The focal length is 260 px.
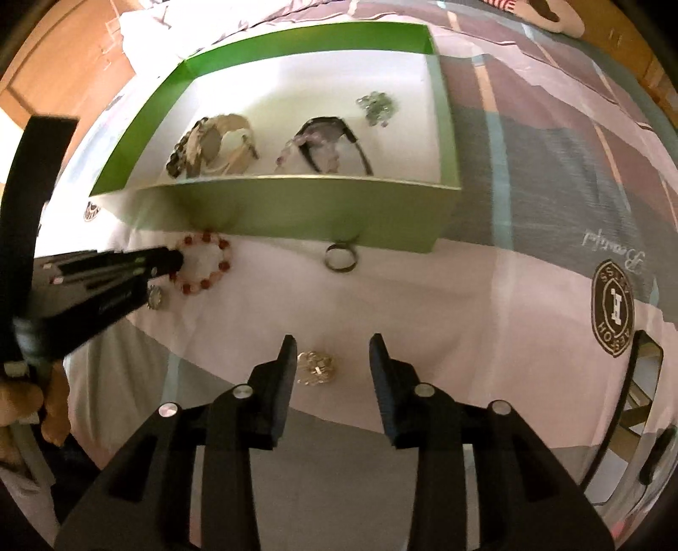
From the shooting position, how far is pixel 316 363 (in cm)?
15.1

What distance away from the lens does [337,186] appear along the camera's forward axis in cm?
10.8

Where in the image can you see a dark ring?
(340, 259)

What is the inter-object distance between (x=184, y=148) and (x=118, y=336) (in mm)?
205

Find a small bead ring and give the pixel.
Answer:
(156, 297)

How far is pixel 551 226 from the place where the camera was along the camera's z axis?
0.491ft

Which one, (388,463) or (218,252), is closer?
(388,463)

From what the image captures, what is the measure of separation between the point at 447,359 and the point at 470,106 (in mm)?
234

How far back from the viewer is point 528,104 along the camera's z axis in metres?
0.184

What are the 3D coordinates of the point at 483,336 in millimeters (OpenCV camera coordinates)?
(92, 38, 140)

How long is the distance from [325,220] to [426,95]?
0.603ft

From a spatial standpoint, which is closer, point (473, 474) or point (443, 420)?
point (443, 420)

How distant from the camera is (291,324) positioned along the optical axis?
6.31 inches

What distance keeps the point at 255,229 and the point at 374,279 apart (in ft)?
0.283

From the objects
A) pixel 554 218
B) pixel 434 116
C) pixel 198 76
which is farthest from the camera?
pixel 198 76

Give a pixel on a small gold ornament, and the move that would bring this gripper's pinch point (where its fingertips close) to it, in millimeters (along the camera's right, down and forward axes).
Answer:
(316, 367), offset (-13, 19, 21)

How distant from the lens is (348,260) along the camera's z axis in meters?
0.166

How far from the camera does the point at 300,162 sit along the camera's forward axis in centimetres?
18.8

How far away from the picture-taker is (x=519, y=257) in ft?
0.487

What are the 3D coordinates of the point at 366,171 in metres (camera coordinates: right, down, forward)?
(0.020, -0.069, 0.162)
